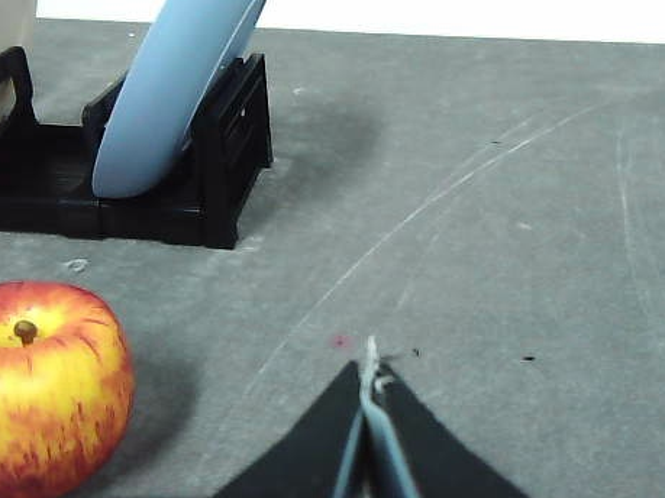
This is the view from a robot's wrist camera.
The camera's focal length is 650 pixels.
Measured from the camera, the farther of pixel (629, 5) and pixel (410, 265) is pixel (629, 5).
The camera is separated from pixel (594, 152) by 48.3 cm.
The estimated depth of pixel (480, 107) from the camera is 55.6 cm.
Pixel (377, 280) has a depth from the camera of 35.4 cm.
In camera coordinates, pixel (367, 355) has a depth of 30.4 cm.
Looking through the camera, pixel (548, 230) is about 39.2 cm away.
Measured in 3D, the distance from pixel (480, 107) to pixel (629, 5) is 25.9 cm.
